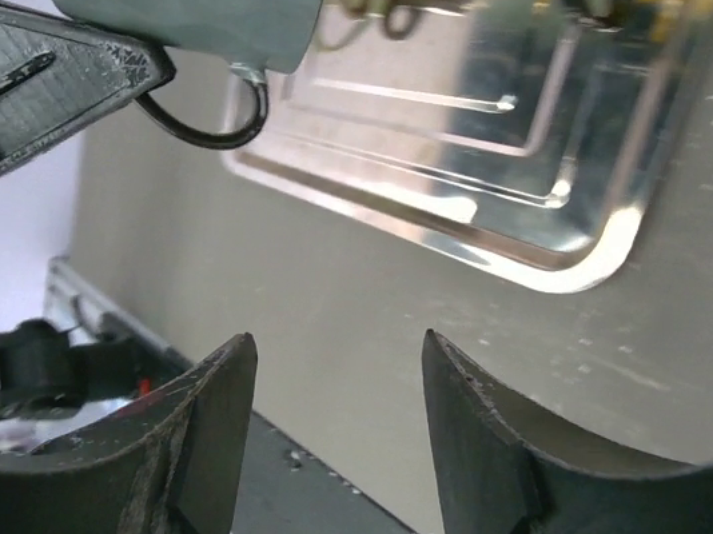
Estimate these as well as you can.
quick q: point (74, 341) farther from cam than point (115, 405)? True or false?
true

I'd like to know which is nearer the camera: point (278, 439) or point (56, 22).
point (56, 22)

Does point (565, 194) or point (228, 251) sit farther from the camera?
point (228, 251)

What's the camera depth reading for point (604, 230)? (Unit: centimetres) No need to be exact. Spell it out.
twenty-five centimetres

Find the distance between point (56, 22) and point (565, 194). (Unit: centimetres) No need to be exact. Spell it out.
twenty-three centimetres

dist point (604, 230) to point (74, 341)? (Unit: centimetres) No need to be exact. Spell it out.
sixty-eight centimetres

